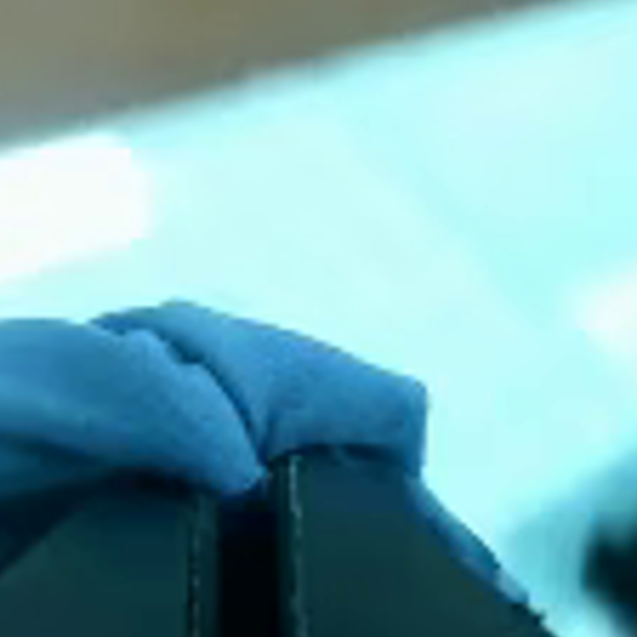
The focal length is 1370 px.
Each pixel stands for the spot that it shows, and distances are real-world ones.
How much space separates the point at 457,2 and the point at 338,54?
0.551ft

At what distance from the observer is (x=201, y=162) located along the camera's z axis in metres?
0.90

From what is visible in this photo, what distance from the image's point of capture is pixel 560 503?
838 mm

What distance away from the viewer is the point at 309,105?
3.234 ft

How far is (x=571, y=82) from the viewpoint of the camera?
1.14 meters

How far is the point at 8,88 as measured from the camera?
2.843ft

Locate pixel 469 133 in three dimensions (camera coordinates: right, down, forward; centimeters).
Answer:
(11.5, -14.1, 104.1)

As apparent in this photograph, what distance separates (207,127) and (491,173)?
0.742ft

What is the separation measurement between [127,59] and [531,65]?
0.37m

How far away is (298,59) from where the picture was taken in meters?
1.02

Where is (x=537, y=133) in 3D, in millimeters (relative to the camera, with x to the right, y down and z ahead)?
(172, -145, 1076)

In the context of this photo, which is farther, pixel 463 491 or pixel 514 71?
pixel 514 71

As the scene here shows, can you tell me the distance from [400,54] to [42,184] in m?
0.35

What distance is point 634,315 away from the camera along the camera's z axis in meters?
0.98

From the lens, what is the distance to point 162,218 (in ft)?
2.81

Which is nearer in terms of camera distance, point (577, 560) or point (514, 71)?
point (577, 560)

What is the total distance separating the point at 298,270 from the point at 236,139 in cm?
11.7

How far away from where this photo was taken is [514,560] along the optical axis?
0.80 metres

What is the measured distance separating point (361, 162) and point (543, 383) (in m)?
0.20

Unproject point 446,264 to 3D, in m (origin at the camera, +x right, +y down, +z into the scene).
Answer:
(0.087, -0.037, 0.934)
